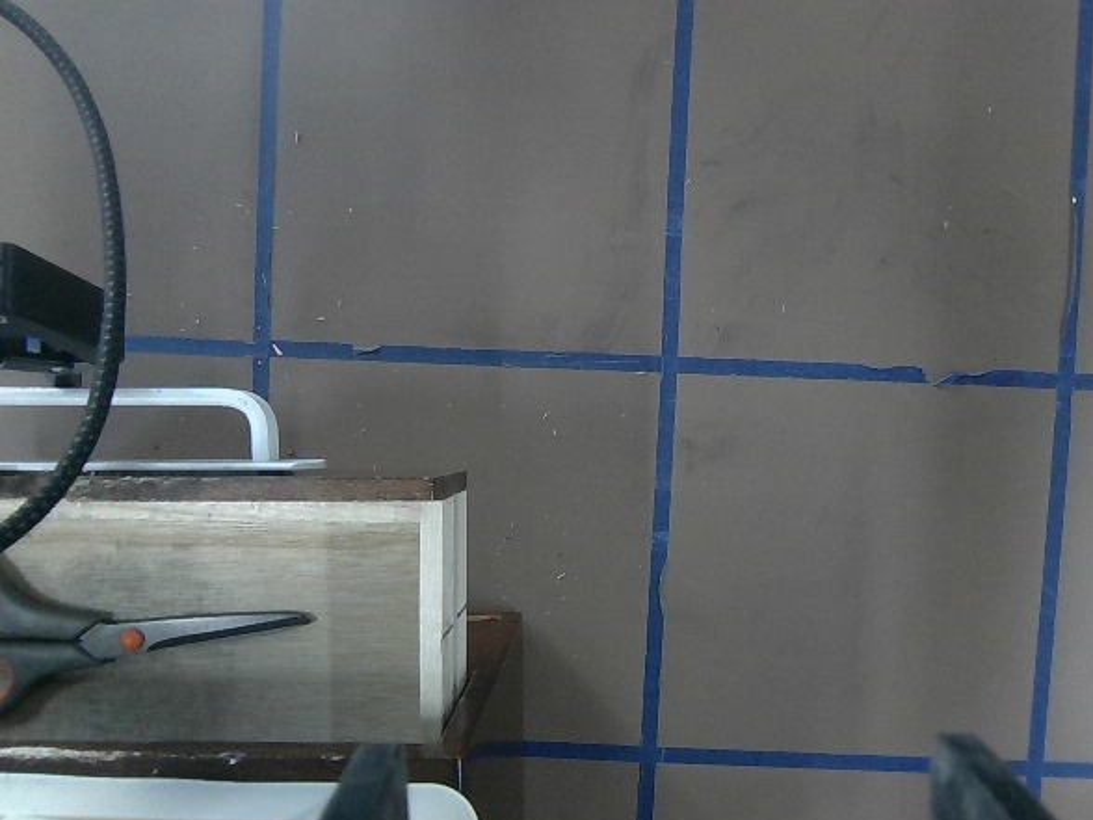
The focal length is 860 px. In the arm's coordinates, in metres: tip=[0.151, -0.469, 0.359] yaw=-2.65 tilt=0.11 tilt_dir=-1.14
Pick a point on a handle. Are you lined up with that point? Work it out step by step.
Handle: pixel (26, 661)
Spot straight below the gripper: (621, 549)
Offset right in the image ~ -0.269 m
Offset up in the image ~ -0.028 m
Image right, in the arm's axes = (cos(yaw), sin(yaw)) = (cos(-2.65), sin(-2.65)) = (-0.882, -0.472)
Image up, in the arm's axes = (-sin(yaw), cos(yaw)) = (0.472, -0.882)
Move = offset right * image right + offset up * image up = -0.269 * (-0.882, -0.472) + (-0.028) * (0.472, -0.882) = (0.224, 0.152) m
New position = tip + move = (0.151, -0.469) + (0.224, 0.152) = (0.375, -0.317) m
Distance to move = sqrt(0.224**2 + 0.152**2) = 0.271 m
Lined up (within 0.02 m)? 0.271 >= 0.02, so no
